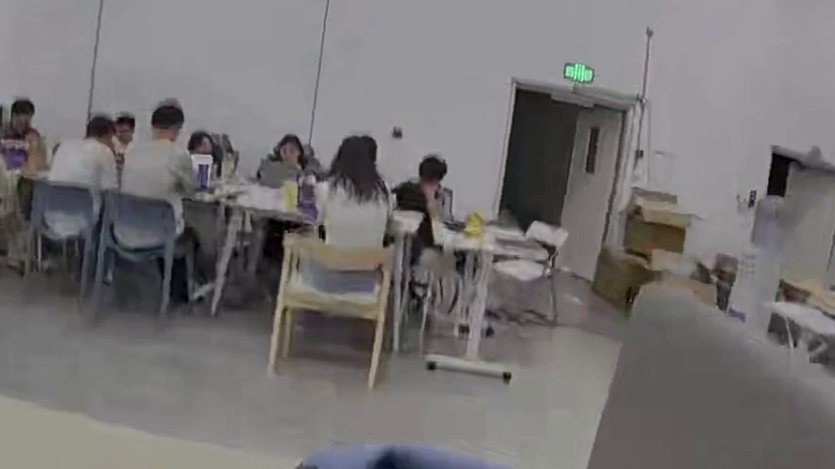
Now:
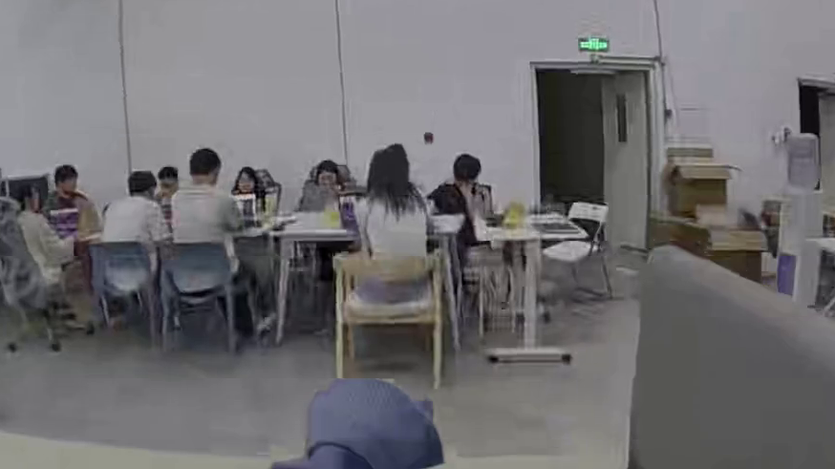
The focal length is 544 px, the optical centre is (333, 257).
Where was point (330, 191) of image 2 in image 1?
[290, 168]
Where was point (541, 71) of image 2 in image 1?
[521, 90]
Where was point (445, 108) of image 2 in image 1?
[420, 108]
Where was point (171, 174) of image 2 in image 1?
[128, 123]
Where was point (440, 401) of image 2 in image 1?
[375, 402]
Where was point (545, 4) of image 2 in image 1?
[538, 23]
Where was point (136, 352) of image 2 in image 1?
[63, 301]
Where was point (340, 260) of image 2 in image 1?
[290, 240]
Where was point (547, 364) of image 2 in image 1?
[487, 379]
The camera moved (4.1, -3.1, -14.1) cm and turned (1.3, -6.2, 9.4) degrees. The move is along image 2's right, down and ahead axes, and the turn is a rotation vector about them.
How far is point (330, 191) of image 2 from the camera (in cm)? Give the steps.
Match in image 1: (290, 168)
Lens distortion: small
With the camera's turn undone = (290, 168) rotated by (-1.3, 6.2, -9.4) degrees = (336, 184)
Disparity in y = 184 - 191 = -7 px, too small to triangulate
Estimated depth ≈ 451.5 cm
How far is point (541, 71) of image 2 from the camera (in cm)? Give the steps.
Match in image 1: (521, 90)
Lens distortion: too large to triangulate
Estimated depth ≈ 558.4 cm
